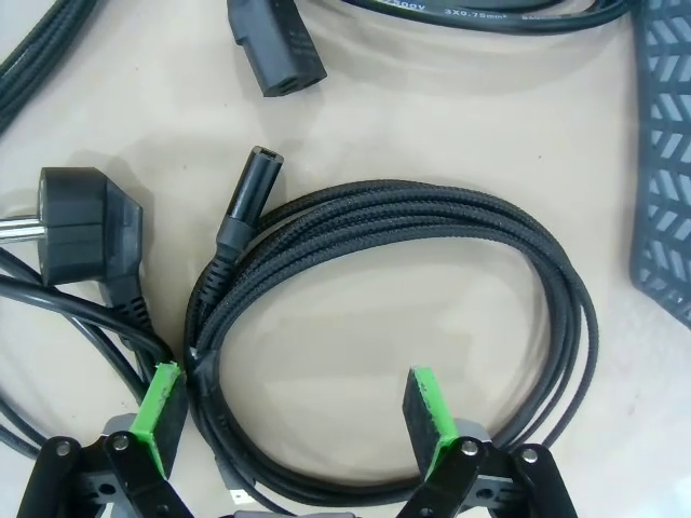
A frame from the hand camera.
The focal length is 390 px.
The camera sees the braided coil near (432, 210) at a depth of 12.2 cm.
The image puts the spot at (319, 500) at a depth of 17.2 cm.
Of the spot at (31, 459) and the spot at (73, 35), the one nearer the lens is the spot at (73, 35).
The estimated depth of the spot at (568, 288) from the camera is 14.2 cm.
